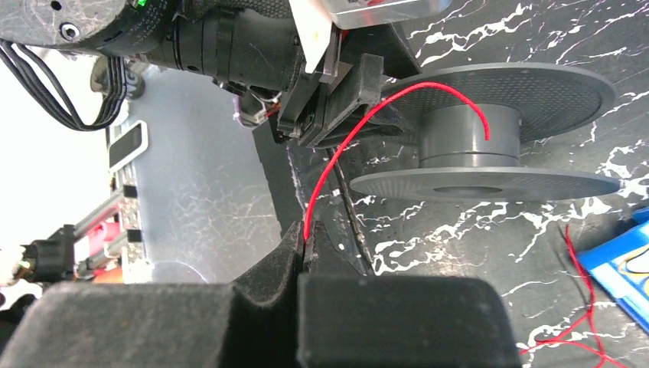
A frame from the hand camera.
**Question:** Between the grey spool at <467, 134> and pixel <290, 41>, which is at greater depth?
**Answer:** The grey spool at <467, 134>

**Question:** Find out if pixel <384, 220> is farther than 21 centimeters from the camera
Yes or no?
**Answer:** Yes

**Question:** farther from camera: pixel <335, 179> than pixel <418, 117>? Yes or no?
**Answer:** Yes

